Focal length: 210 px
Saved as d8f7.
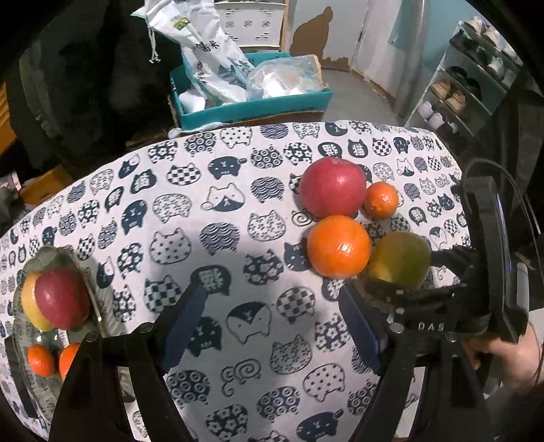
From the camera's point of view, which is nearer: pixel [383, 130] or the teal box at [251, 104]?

pixel [383, 130]

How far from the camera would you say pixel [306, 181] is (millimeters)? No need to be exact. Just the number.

212

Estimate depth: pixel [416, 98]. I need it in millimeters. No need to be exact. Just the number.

901

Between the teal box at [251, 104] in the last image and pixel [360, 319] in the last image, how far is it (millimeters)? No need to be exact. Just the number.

395

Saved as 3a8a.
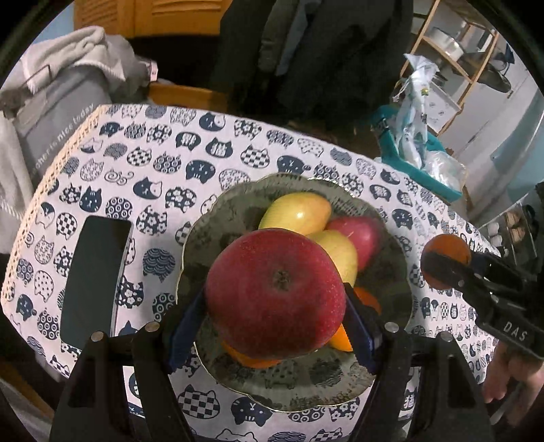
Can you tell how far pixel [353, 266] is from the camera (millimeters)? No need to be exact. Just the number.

163

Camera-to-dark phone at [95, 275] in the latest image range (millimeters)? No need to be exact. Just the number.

163

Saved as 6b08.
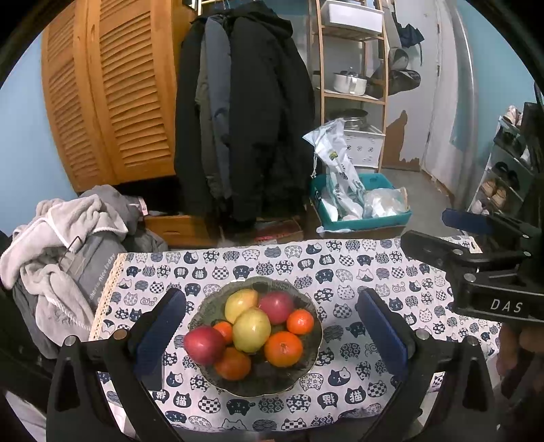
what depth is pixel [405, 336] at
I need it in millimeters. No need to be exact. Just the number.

64

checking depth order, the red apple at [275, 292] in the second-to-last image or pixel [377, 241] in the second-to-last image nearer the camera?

red apple at [275, 292] in the second-to-last image

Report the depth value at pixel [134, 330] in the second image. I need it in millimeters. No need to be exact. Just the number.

158

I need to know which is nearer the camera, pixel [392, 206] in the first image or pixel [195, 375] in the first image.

pixel [195, 375] in the first image

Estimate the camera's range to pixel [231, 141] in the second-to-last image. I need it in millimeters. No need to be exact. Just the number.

278

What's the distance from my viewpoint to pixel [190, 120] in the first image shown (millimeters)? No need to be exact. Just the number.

325

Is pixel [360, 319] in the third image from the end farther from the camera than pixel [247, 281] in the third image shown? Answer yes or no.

no

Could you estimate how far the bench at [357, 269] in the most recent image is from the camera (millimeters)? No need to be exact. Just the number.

462

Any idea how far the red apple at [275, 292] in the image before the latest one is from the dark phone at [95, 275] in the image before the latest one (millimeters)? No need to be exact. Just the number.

211

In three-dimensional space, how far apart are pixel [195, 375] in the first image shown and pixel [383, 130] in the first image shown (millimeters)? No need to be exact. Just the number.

432

